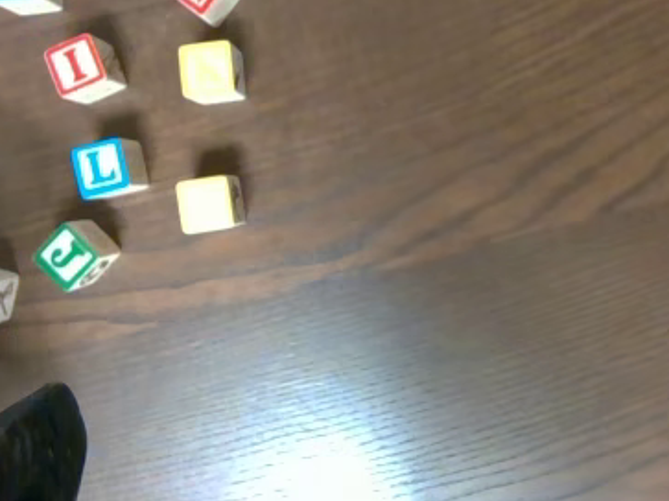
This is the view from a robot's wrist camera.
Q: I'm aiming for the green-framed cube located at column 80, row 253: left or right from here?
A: Should be left.
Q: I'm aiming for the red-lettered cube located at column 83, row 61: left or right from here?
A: Should be left.
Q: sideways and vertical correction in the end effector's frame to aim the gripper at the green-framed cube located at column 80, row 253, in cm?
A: The gripper should go 17.0 centimetres to the left and 10.5 centimetres down.
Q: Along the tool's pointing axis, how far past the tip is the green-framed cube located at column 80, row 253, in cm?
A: 23.2 centimetres along the approach axis.
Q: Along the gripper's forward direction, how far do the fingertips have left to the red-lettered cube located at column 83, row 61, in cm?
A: The red-lettered cube located at column 83, row 61 is 27.7 centimetres ahead.
